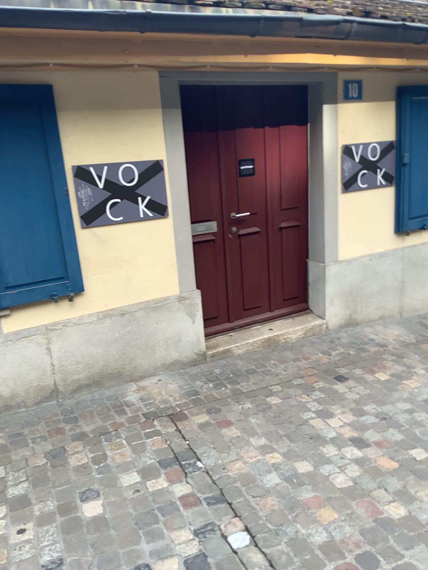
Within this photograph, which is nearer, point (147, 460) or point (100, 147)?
point (147, 460)

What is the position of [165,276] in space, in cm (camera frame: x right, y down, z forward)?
(-34, -2, 336)

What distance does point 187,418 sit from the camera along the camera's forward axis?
284cm

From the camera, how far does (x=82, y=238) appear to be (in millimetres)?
3006

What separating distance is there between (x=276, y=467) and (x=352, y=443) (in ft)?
1.58

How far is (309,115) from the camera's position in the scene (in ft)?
12.4

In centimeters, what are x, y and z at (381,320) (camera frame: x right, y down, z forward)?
(159, 40, 445)

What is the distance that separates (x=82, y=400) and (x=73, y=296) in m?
0.68

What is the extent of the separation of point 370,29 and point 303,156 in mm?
1029

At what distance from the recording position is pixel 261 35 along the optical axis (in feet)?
9.40

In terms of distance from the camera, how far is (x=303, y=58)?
3100 mm

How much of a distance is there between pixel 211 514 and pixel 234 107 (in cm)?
281

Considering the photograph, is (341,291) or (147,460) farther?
(341,291)

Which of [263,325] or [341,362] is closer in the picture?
[341,362]

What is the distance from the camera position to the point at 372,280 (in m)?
4.37

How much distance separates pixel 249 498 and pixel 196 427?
26.2 inches

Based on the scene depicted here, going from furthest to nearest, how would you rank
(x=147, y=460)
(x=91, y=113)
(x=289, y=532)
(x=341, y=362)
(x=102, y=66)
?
(x=341, y=362) → (x=91, y=113) → (x=102, y=66) → (x=147, y=460) → (x=289, y=532)

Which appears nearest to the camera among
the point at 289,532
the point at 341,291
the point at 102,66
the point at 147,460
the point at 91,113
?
the point at 289,532

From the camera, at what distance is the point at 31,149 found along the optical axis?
273 cm

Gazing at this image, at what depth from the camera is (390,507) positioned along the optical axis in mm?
2076

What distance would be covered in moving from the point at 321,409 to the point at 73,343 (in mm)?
1637

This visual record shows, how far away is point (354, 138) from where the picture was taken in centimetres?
396

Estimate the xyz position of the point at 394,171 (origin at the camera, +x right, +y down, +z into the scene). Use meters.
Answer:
(1.62, -0.96, 4.22)
